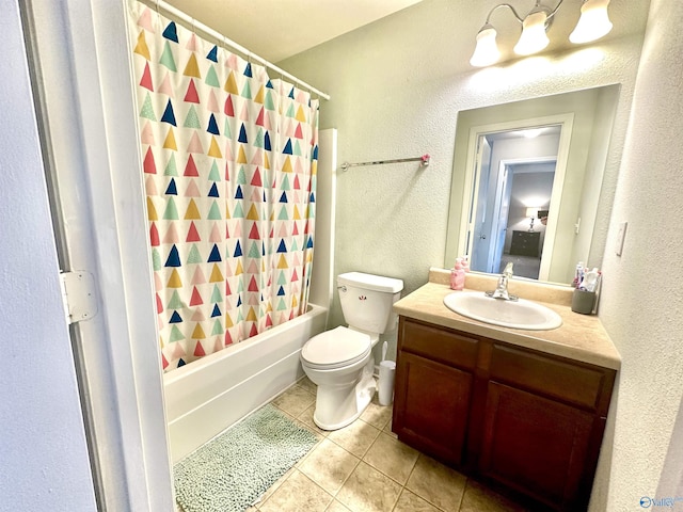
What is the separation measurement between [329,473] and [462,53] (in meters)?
2.21

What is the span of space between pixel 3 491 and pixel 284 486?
1098 mm

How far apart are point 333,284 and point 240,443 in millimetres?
1154

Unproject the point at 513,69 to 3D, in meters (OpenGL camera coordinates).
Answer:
(0.85, 0.91, -1.35)

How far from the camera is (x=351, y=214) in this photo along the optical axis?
77.9 inches

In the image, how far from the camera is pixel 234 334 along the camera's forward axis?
163 cm

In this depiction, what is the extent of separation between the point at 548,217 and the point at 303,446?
1681mm

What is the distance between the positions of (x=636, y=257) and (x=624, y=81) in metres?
0.83

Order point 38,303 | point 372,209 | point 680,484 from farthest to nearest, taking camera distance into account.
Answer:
point 372,209
point 680,484
point 38,303

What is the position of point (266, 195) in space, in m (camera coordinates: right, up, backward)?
(-0.46, 0.37, -1.68)

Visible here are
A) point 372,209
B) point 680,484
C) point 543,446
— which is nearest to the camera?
point 680,484

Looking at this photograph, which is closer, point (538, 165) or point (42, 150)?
point (42, 150)

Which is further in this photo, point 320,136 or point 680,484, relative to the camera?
point 320,136

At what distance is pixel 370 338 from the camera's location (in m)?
1.69

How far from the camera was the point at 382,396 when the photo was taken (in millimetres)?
1732

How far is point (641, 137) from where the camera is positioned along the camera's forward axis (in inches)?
37.1

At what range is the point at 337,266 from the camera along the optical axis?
83.2 inches

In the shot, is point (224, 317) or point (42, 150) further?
point (224, 317)

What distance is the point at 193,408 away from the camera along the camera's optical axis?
1357 mm

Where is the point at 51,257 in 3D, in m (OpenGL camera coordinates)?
(-0.43, 0.00, -0.41)

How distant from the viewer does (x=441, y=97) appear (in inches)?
61.1

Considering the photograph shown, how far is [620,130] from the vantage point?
1.16 metres

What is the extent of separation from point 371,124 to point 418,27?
0.55m
